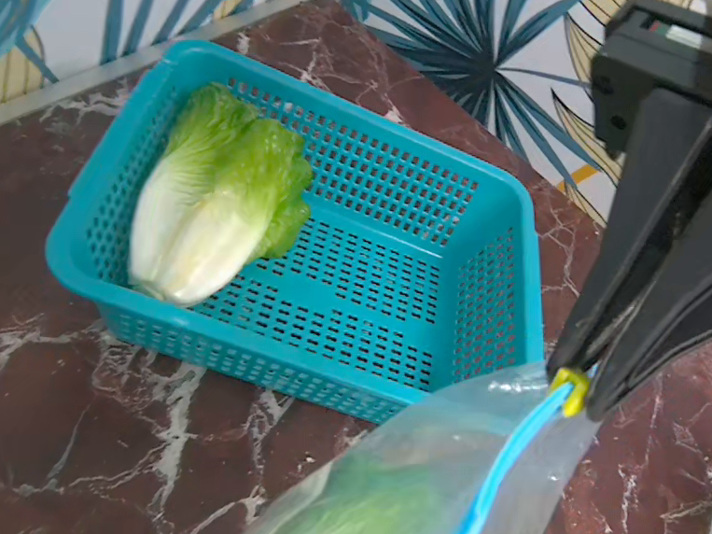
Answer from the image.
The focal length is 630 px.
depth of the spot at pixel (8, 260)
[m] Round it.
approx. 0.50m
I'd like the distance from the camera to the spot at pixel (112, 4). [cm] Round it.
approx. 64cm
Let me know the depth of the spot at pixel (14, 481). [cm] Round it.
approx. 42cm
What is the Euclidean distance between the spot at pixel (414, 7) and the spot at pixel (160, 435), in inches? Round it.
approx. 25in
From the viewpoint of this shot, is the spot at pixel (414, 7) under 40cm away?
nope
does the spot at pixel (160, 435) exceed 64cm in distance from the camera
nope
